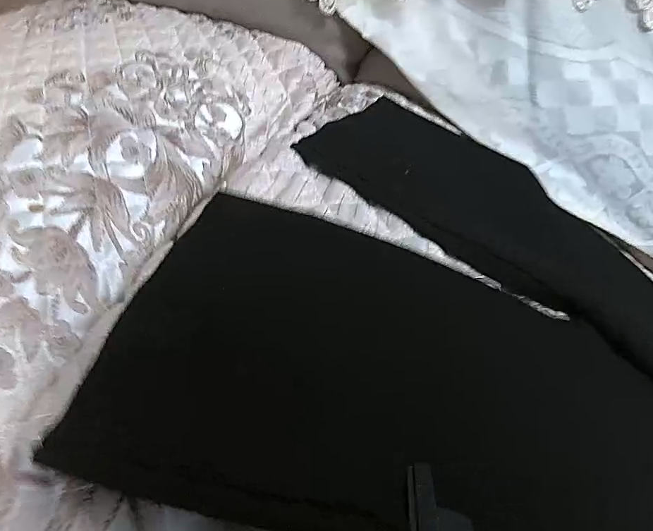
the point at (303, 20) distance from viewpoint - 0.383 m
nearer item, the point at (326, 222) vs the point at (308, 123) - The point at (326, 222)
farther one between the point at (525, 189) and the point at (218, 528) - The point at (525, 189)
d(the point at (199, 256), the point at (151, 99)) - 0.140 m
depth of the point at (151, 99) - 0.256 m
